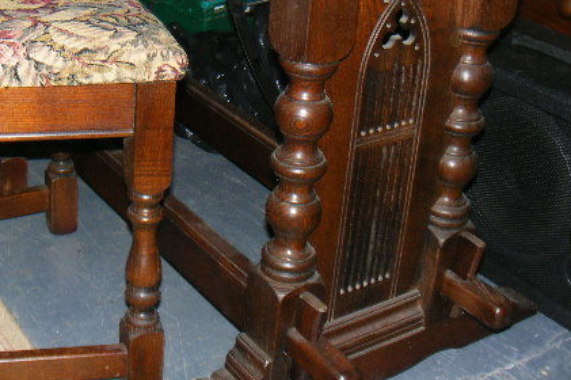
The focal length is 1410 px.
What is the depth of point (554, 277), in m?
1.979
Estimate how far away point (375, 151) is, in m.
1.755
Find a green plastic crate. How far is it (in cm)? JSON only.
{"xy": [189, 8], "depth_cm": 270.5}
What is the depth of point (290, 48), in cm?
162.3
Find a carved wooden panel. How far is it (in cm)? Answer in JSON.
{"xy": [384, 147], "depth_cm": 176.3}
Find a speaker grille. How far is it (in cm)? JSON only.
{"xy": [544, 198], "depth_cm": 197.0}
